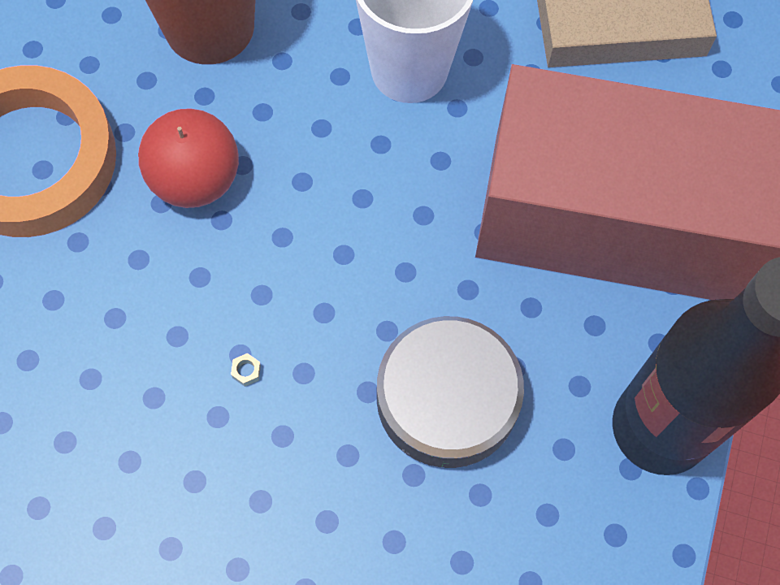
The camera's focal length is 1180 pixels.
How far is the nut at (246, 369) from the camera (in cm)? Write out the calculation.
Physical size ≈ 1.8 cm
Endpoints: (231, 376), (260, 364)
Size in the image = sqrt((260 - 231)^2 + (376 - 364)^2) = 31 px
Distance from the camera = focal length * physical size / size in the image = 1180 * 1.8 / 31 = 68.5 cm
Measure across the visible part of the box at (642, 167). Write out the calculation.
Physical size ≈ 12.3 cm
Endpoints: (622, 284), (656, 89)
Size in the image = sqrt((656 - 622)^2 + (284 - 89)^2) = 198 px
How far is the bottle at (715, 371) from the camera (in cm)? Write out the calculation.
Physical size ≈ 5.9 cm
Endpoints: (674, 322), (753, 417)
Size in the image = sqrt((753 - 674)^2 + (417 - 322)^2) = 124 px
Distance from the camera = focal length * physical size / size in the image = 1180 * 5.9 / 124 = 56.1 cm
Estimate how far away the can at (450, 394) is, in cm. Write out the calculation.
Physical size ≈ 8.7 cm
Endpoints: (450, 316), (450, 467)
Size in the image = 467 - 316 = 151 px
Distance from the camera = focal length * physical size / size in the image = 1180 * 8.7 / 151 = 68.0 cm
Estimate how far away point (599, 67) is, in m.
0.793
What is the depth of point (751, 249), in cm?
65.8
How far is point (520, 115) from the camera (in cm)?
67.6
